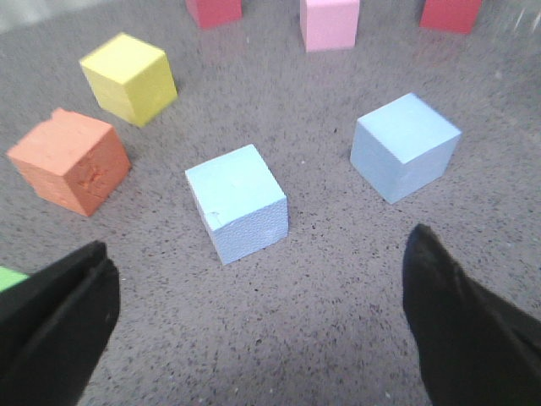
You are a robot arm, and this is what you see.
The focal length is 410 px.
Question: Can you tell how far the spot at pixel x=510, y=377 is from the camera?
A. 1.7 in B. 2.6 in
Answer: B

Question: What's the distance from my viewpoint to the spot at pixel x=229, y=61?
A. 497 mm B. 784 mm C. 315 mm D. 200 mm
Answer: A

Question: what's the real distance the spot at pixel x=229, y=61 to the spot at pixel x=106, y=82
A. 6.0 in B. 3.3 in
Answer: A

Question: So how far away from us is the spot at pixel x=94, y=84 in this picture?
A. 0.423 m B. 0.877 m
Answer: A

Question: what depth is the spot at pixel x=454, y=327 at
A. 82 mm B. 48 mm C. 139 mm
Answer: A

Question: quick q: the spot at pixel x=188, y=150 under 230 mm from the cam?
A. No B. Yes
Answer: A

